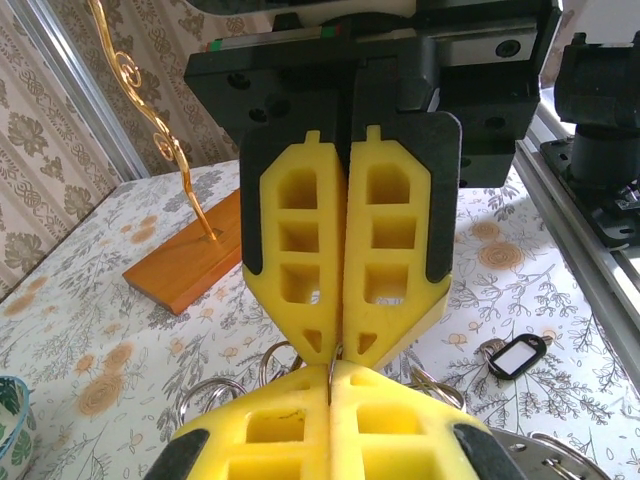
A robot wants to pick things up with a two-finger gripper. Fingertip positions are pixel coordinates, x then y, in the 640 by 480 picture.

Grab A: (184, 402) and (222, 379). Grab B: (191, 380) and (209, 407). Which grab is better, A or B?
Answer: B

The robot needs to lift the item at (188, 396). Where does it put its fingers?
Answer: [[199, 379], [209, 401]]

